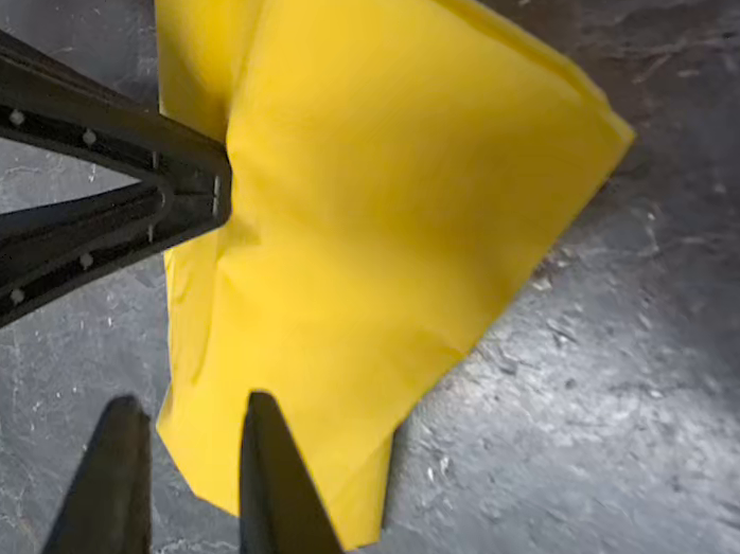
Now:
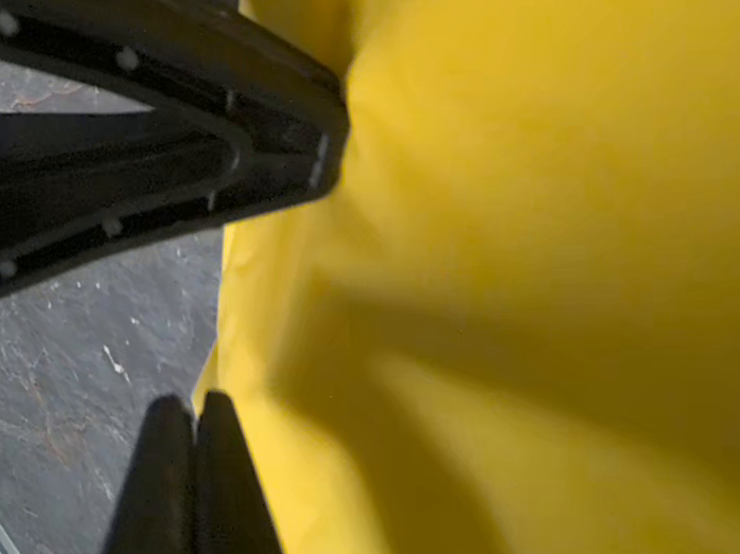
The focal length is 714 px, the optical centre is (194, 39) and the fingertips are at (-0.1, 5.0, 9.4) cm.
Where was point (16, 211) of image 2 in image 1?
[18, 260]
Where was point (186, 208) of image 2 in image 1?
[135, 241]
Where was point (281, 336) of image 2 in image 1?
[209, 327]
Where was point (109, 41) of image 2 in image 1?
[78, 125]
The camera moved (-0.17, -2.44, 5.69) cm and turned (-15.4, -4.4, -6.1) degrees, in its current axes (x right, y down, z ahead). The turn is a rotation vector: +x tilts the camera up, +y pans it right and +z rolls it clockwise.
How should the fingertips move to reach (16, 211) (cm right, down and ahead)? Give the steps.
Match in image 1: (18, 260)
Lens distortion: small
With the camera's turn undone = (18, 260) rotated by (15.4, 4.4, 6.1) degrees = (70, 44)
Shift in y = 44 - 211 = -167 px
Pixels from centre = 44 - 39 = 5 px
Depth = (focal length * move down - pixels from centre * move ahead) / shift = (714 * (-2.44) - 5 * 5.69) / (-167) = (-1742.16 - 28.45) / (-167) = -1770.61 / (-167) = 10.6 cm
Right of the camera ≈ -2.6 cm
Down from the camera ≈ 2.4 cm
From the fingertips = (right, down, depth) - fingertips = (-2.6, 2.4, 10.6) - (-0.1, 5.0, 9.4) = (-2.5, -2.6, 1.2) cm
Between the fingers? no
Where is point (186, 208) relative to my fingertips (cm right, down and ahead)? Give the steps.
Match in image 1: (135, 241)
Lens distortion: small
With the camera's turn undone = (135, 241) rotated by (15.4, 4.4, 6.1) degrees = (181, 40)
Shift in y = 40 - 208 = -168 px
Pixels from centre = 40 - 39 = 1 px
Depth = (focal length * move down - pixels from centre * move ahead) / shift = (714 * (-2.44) - 1 * 5.69) / (-168) = (-1742.16 - 5.69) / (-168) = -1747.85 / (-168) = 10.4 cm
Right of the camera ≈ -0.1 cm
Down from the camera ≈ 2.3 cm
From the fingertips = (right, down, depth) - fingertips = (-0.1, 2.3, 10.4) - (-0.1, 5.0, 9.4) = (0.0, -2.7, 1.0) cm
Between the fingers? no
